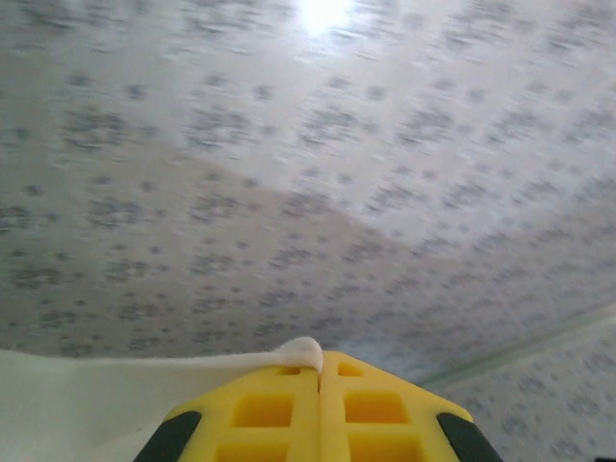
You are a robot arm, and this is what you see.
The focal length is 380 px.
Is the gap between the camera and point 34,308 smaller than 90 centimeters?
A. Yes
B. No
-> A. Yes
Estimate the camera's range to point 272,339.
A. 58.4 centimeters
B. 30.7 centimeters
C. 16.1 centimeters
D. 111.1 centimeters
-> A. 58.4 centimeters
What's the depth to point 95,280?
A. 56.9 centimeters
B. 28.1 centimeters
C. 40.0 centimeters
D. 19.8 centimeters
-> C. 40.0 centimeters
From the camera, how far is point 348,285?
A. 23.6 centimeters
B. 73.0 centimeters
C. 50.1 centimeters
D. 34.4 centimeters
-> C. 50.1 centimeters
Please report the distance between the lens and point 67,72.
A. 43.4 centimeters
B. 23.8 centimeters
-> B. 23.8 centimeters
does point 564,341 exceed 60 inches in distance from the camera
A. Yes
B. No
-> B. No
